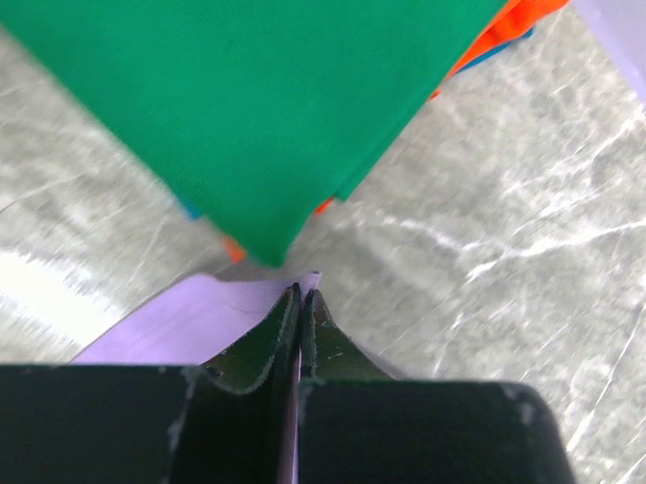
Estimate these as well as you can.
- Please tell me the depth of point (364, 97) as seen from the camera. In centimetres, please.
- I'd estimate 14.6 centimetres.
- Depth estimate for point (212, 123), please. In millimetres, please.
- The camera is 128 millimetres from point (212, 123).
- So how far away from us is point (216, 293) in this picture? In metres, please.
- Roughly 0.206 metres.
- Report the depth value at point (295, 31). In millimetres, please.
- Roughly 134 millimetres.
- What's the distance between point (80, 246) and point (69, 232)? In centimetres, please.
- My estimate is 0.8 centimetres.
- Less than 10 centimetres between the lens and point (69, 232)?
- no
